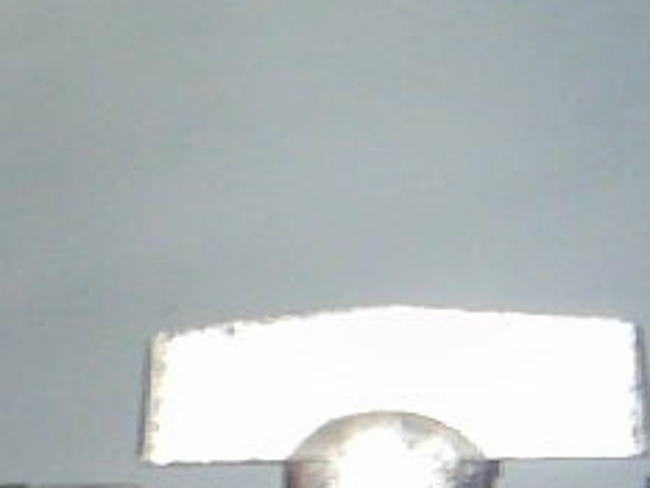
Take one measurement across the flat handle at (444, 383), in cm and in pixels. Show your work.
True span ≈ 5.5 cm
Opposite edges: (148, 388), (642, 381)
Span in the image = √((642 − 148)² + (388 − 381)²) = 494 px
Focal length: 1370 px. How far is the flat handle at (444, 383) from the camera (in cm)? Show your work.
Distance = focal length × true span / span in the image = 1370 × 5.5 / 494 = 15.3 cm
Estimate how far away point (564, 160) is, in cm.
186.4
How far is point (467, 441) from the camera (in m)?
0.134
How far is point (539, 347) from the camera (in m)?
0.151
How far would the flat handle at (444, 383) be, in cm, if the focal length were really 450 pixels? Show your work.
Distance = focal length × true span / span in the image = 450 × 5.5 / 494 = 5.0 cm
